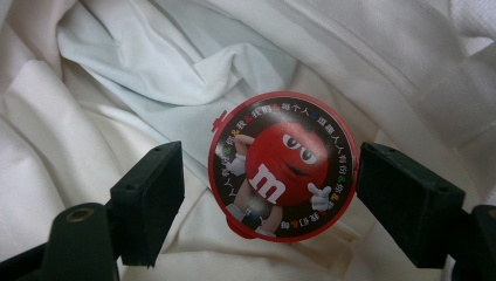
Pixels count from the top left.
> How wide is the red cartoon lid seen at (283, 159) from the gripper's point of view? A rough figure will do.
~56 mm
> Report the depth value at the red cartoon lid seen at (283, 159). A rough figure will do.
~104 mm
